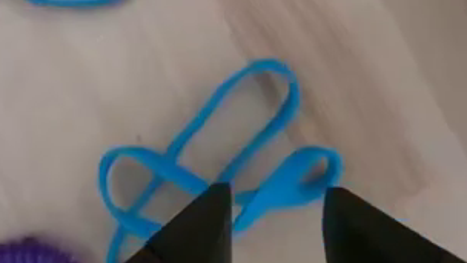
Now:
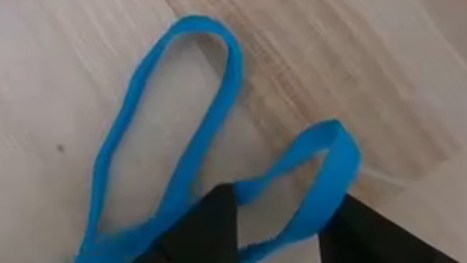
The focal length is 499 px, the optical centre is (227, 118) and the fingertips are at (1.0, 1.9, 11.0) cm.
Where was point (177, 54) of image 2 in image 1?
[244, 85]
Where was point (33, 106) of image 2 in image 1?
[123, 105]
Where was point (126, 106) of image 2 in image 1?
[197, 117]
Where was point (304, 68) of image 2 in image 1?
[332, 109]
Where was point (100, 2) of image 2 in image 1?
[189, 35]
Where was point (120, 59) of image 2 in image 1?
[198, 81]
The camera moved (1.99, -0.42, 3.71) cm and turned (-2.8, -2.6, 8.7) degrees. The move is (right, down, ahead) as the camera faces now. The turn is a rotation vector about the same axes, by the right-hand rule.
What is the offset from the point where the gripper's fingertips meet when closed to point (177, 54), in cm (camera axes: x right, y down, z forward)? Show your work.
Match in image 1: (244, 85)
Lens distortion: small
Corrected for the turn = (244, 85) rotated by (2.8, 2.6, -8.7) degrees = (260, 56)
Shift in x = 260 - 177 = 83 px
Pixels from centre = 260 - 227 = 33 px
Depth = (focal length · move right - pixels from centre · move ahead) / shift = (499 · 1.99 - 33 · 3.71) / 83 = (993.01 - 122.43) / 83 = 870.58 / 83 = 10.5 cm
Right of the camera = (x - centre x) · depth / focal length = (177 - 227) · 10.5 / 499 = -1.1 cm
Down from the camera = (y - centre y) · depth / focal length = (54 - 118) · 10.5 / 499 = -1.3 cm
From the fingertips = (right, down, depth) - fingertips = (-1.1, -1.3, 10.5) - (1.0, 1.9, 11.0) = (-2.1, -3.2, -0.5) cm
Between the fingers? no
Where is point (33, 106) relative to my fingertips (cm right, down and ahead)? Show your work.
Match in image 1: (123, 105)
Lens distortion: small
Corrected for the turn = (123, 105) rotated by (2.8, 2.6, -8.7) degrees = (144, 95)
Shift in x = 144 - 33 = 111 px
Pixels from centre = 144 - 227 = -83 px
Depth = (focal length · move right - pixels from centre · move ahead) / shift = (499 · 1.99 - (-83) · 3.71) / 111 = (993.01 - (-307.93)) / 111 = 1300.94 / 111 = 11.7 cm
Right of the camera = (x - centre x) · depth / focal length = (33 - 227) · 11.7 / 499 = -4.5 cm
Down from the camera = (y - centre y) · depth / focal length = (106 - 118) · 11.7 / 499 = -0.3 cm
From the fingertips = (right, down, depth) - fingertips = (-4.5, -0.3, 11.7) - (1.0, 1.9, 11.0) = (-5.5, -2.2, 0.7) cm
Between the fingers? no
